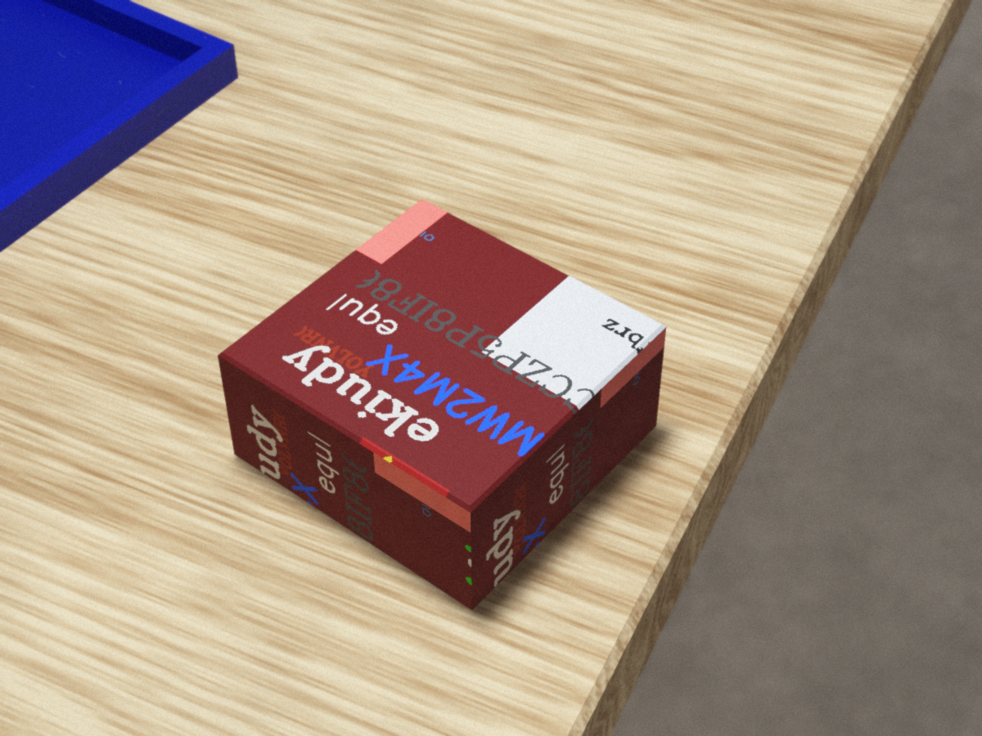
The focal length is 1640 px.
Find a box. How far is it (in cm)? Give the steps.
Pixel: (444, 397)
Edge pixels: (300, 292), (595, 485)
Span in pixels = √((595 - 300)² + (485 - 292)²) = 353 px
True span ≈ 7.7 cm
Distance = focal length · true span / span in pixels = 1640 · 7.7 / 353 = 35.8 cm
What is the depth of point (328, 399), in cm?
33.4
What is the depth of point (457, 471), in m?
0.320
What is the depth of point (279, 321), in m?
0.350
